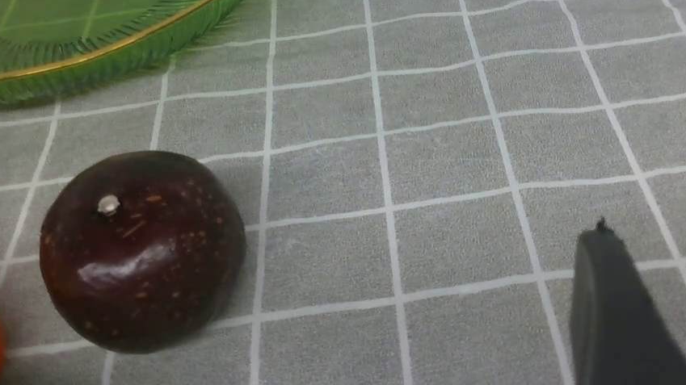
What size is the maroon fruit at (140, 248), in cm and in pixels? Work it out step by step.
Actual size ≈ 6.4 cm
Edges: (91, 165), (191, 334)
Apparent size = √((191 - 91)² + (334 - 165)²) = 196 px
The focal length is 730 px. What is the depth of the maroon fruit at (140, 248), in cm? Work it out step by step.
Depth = focal length · actual size / apparent size = 730 · 6.4 / 196 = 23.8 cm
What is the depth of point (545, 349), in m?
0.235
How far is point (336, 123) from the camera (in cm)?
32.2
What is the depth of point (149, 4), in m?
0.404
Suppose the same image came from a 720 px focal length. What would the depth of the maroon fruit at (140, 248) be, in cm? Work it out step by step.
Depth = focal length · actual size / apparent size = 720 · 6.4 / 196 = 23.5 cm
